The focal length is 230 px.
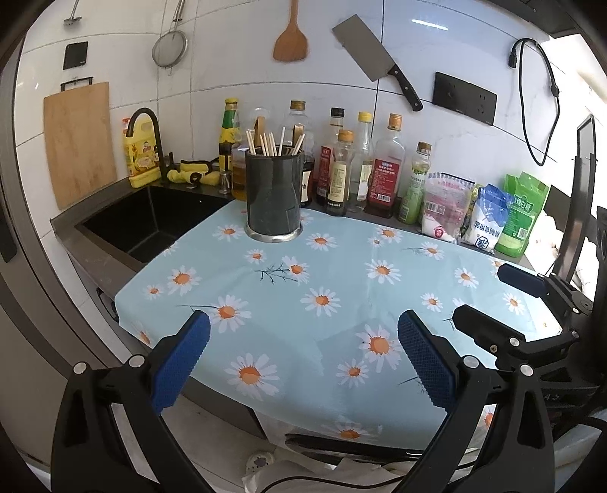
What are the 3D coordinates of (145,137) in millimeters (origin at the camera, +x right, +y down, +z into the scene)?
(-553, -384, 622)

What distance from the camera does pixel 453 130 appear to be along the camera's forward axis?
17.05 inches

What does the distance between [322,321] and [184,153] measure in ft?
2.577

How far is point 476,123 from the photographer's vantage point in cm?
39.6

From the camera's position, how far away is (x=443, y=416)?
17.5 centimetres

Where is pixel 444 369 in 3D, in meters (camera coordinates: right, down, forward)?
(0.051, 0.044, 0.064)

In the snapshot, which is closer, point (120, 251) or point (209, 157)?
point (120, 251)

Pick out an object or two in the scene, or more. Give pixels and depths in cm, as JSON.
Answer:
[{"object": "pale wooden chopsticks", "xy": [271, 144], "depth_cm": 43.2}, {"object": "daisy-printed blue tablecloth", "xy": [342, 288], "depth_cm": 34.7}]

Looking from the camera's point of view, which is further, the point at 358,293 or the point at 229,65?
the point at 229,65

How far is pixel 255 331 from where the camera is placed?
274mm

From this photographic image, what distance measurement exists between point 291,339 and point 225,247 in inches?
8.89

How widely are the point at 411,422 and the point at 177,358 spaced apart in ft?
0.797

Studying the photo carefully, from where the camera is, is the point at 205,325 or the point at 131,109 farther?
the point at 131,109

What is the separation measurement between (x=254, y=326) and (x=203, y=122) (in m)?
0.689

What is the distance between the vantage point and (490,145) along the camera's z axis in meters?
0.405

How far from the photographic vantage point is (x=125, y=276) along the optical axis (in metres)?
0.322

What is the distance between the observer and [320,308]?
31.2cm

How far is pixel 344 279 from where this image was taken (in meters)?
0.366
